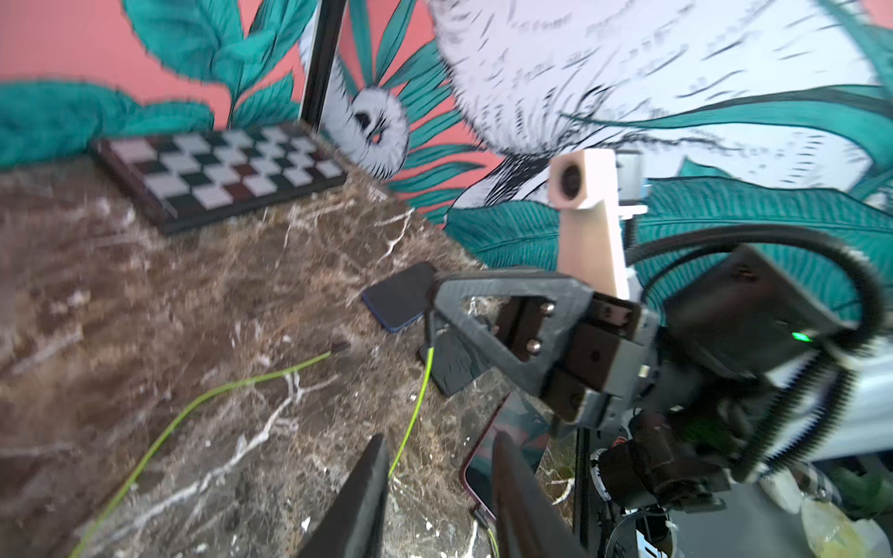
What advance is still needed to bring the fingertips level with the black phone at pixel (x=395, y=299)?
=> Estimated 0.322 metres.
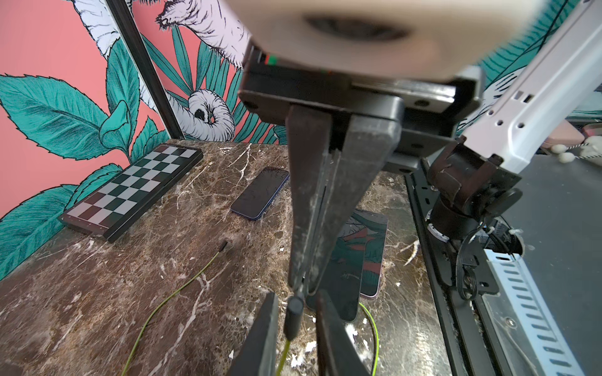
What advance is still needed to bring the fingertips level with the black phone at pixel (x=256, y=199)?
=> Estimated 0.331 metres.
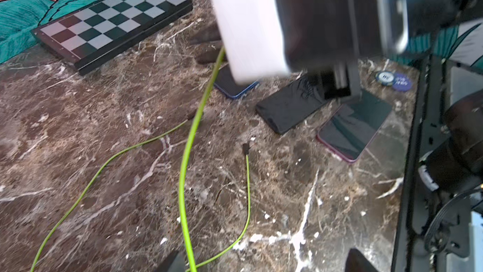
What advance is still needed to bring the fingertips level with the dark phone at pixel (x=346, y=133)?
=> Estimated 0.280 metres.
